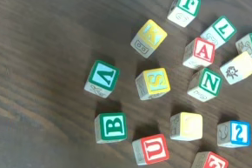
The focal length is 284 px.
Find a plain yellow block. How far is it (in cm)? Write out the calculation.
Position in the image: (186, 126)
Endpoints: (170, 126), (201, 126)
Apparent size = 201 - 170 = 31 px
Real size ≈ 3.8 cm
Distance = focal length · real size / apparent size = 284 · 3.8 / 31 = 34.8 cm
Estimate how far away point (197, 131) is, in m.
0.344
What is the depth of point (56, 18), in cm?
35.4
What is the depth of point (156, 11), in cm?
39.6
